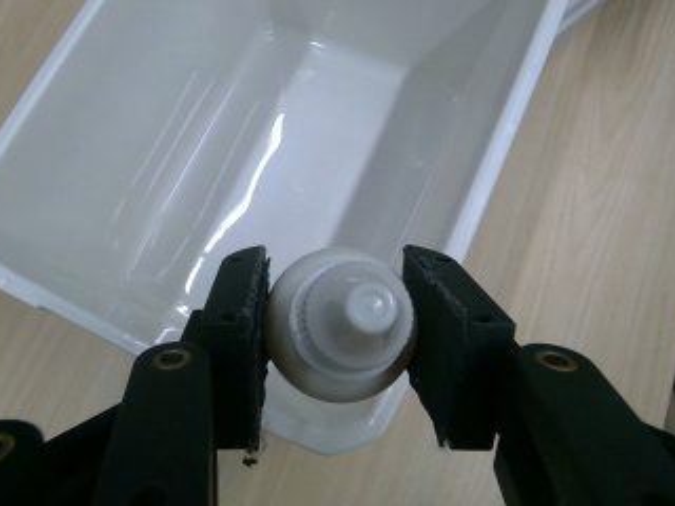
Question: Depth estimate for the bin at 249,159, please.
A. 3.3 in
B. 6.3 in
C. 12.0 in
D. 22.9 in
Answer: C

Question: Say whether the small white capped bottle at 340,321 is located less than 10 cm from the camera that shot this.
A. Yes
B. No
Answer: A

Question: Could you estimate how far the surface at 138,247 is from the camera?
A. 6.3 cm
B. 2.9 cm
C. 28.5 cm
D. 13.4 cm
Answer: C

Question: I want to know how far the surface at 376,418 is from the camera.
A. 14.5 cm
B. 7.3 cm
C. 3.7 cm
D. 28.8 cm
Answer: A

